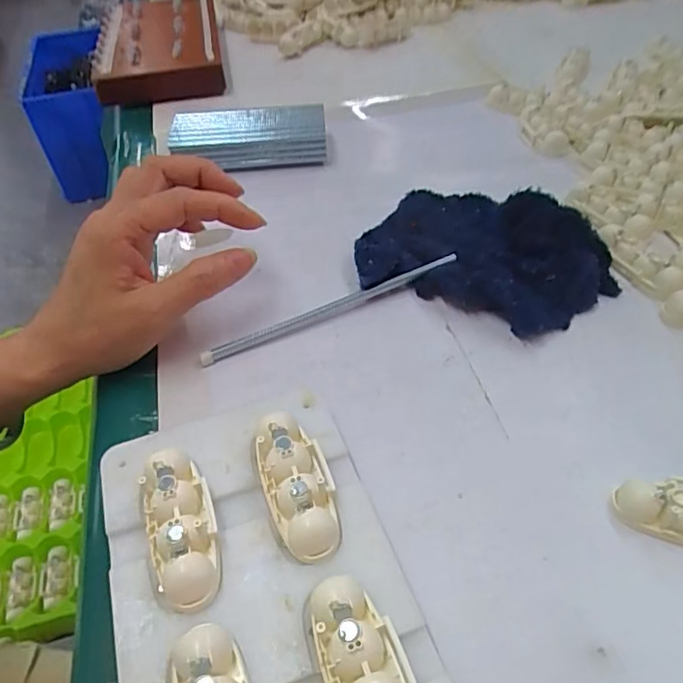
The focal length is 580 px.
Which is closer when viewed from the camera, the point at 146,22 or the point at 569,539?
the point at 569,539

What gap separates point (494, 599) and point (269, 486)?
95mm

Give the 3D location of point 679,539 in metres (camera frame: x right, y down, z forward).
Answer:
(0.133, 0.078, 0.227)

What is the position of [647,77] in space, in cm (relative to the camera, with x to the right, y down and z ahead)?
(27.1, -23.4, 50.9)

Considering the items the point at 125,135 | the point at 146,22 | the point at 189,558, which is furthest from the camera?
the point at 146,22

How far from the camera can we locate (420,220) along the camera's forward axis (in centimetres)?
35.4

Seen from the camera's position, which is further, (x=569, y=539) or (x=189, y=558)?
(x=569, y=539)

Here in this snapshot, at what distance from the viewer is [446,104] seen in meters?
0.508

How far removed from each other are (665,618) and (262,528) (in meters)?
0.151

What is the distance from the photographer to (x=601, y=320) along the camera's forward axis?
1.034 ft

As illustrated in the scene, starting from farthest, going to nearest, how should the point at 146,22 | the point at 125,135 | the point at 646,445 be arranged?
the point at 146,22, the point at 125,135, the point at 646,445

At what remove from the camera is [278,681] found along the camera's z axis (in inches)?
7.27

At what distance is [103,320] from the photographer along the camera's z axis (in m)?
0.277

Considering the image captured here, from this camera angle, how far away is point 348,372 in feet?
0.980

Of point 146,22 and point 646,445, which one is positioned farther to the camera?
point 146,22

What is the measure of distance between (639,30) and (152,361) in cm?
66.3

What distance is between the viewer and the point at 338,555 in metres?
0.210

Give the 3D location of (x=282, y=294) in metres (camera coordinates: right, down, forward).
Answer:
(-0.035, -0.028, 0.341)

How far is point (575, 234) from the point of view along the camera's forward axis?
33.1cm

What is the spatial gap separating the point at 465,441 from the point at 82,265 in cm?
19.9

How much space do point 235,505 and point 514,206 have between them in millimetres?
252

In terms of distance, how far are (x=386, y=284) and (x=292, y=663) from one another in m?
0.203

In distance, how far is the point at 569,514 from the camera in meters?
0.240
